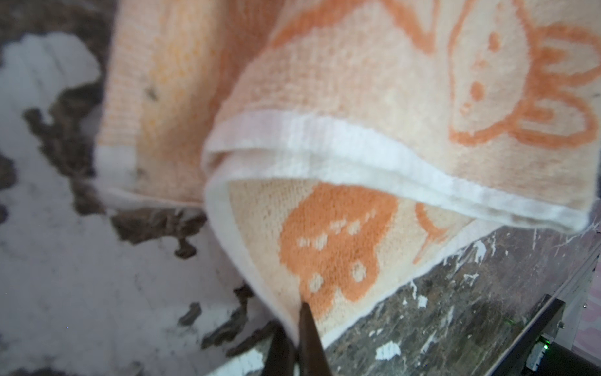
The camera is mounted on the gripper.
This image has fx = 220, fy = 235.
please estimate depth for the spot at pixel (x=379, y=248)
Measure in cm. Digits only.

11.2

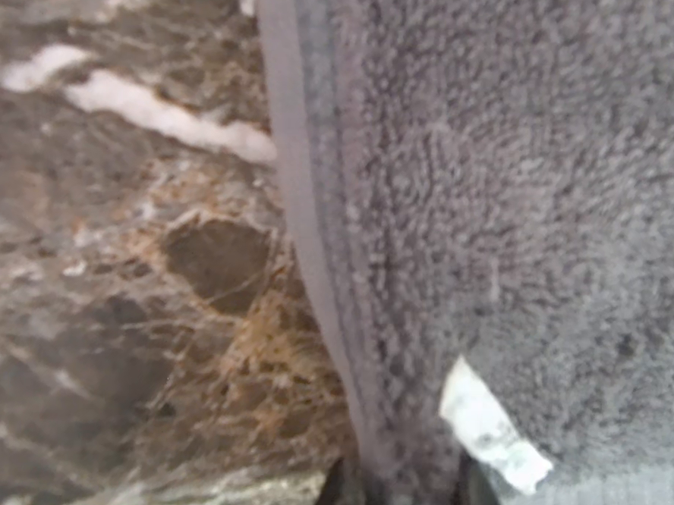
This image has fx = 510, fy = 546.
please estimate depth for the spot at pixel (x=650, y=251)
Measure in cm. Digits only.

8.3

